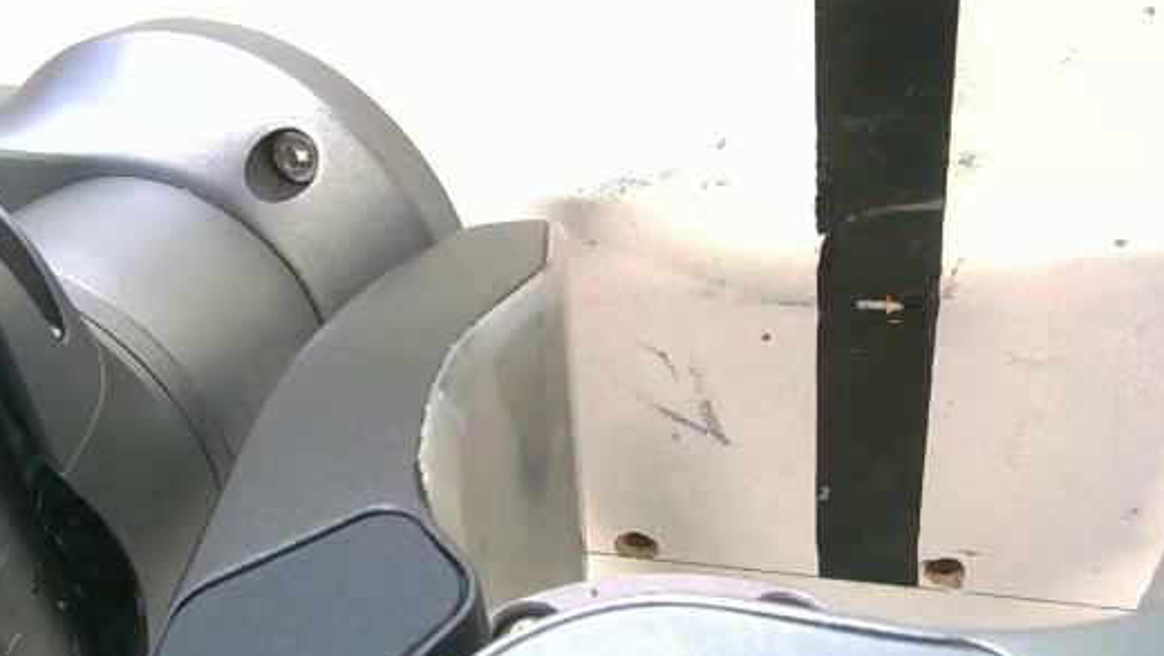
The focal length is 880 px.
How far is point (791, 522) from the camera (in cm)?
18.3
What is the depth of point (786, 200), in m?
0.15
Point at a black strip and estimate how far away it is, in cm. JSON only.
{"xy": [889, 177], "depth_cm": 14.1}
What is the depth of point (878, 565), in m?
0.18
